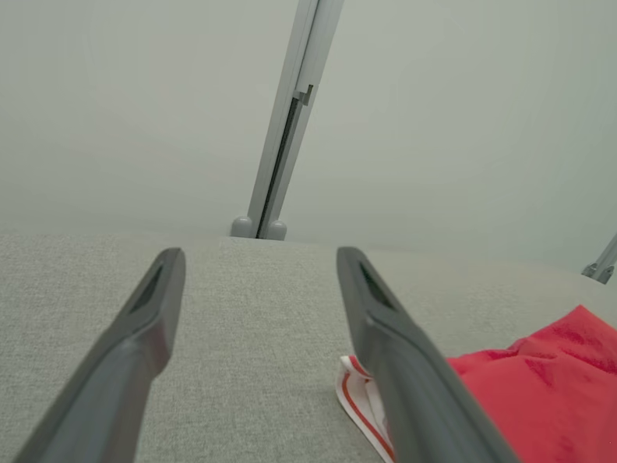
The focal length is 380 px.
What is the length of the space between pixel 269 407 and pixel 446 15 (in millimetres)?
707

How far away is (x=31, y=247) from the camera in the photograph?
28.7cm

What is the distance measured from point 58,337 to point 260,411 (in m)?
0.128

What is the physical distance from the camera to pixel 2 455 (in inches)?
5.86

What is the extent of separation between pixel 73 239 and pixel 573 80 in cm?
98.1

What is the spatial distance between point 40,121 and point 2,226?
30.9 centimetres

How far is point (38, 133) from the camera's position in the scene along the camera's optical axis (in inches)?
21.18

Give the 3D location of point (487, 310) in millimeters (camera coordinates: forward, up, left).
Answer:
(414, -83, -185)

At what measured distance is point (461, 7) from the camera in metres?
0.677

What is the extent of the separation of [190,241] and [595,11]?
2.967ft

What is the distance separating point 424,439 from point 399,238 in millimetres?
845

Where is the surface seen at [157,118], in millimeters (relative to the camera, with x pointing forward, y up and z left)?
(591, 182, 241)

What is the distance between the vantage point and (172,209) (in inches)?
26.48

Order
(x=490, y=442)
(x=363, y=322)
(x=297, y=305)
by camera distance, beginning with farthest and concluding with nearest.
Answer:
(x=297, y=305) → (x=363, y=322) → (x=490, y=442)

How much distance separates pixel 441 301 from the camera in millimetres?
400

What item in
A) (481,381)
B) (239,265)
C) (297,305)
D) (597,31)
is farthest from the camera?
(597,31)

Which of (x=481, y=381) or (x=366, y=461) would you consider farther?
(x=481, y=381)

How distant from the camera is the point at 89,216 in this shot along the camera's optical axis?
625 millimetres

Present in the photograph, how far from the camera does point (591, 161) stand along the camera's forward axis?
0.978 m

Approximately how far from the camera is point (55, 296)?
0.242 m

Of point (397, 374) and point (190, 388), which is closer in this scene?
point (397, 374)

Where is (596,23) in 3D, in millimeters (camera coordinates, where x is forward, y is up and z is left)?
(789, 413, -571)

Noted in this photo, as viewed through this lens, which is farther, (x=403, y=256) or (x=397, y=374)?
(x=403, y=256)
